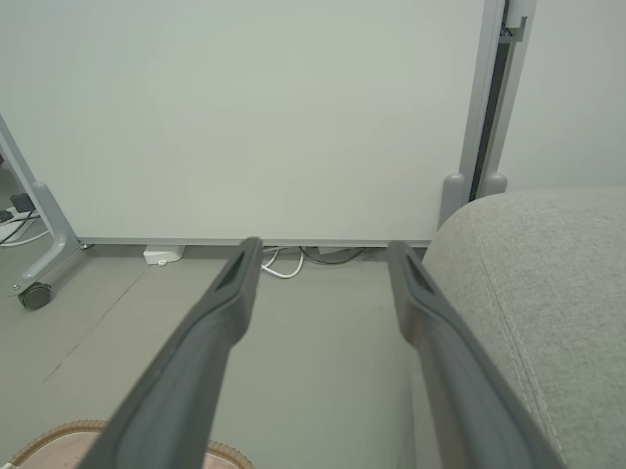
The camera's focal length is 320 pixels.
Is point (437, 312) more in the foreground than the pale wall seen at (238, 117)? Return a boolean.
True
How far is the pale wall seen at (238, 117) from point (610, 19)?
About 625 mm.
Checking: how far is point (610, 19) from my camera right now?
About 431 mm.
